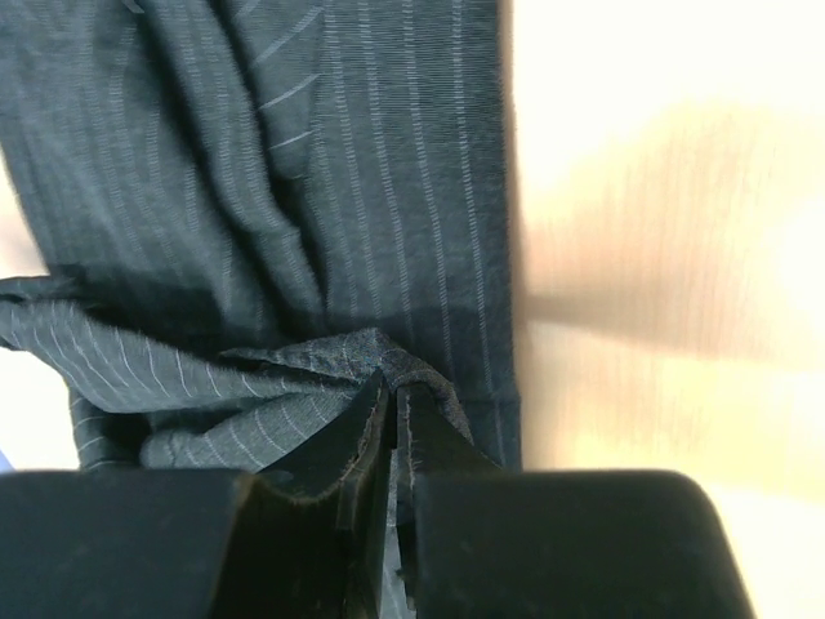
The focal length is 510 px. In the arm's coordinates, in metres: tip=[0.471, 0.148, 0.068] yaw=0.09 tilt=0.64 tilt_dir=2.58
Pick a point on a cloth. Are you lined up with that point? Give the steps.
Cloth: at (259, 183)
Going straight down, the gripper lands at: (427, 349)
Offset right in the image ≈ -0.055 m
Offset up in the image ≈ 0.049 m
Image right, in the arm's axes = (cos(yaw), sin(yaw)) = (cos(0.09), sin(0.09)) = (0.996, 0.090)
Image up, in the arm's axes = (-sin(yaw), cos(yaw)) = (-0.090, 0.996)
Move = offset right × image right + offset up × image up = -0.055 × (0.996, 0.090) + 0.049 × (-0.090, 0.996) = (-0.059, 0.044) m
New position = tip + move = (0.471, 0.148) + (-0.059, 0.044) = (0.412, 0.192) m
Distance to move = √((-0.059)² + 0.044²) = 0.074 m
Lined up (within 0.02 m)? 0.074 ≥ 0.02, so no
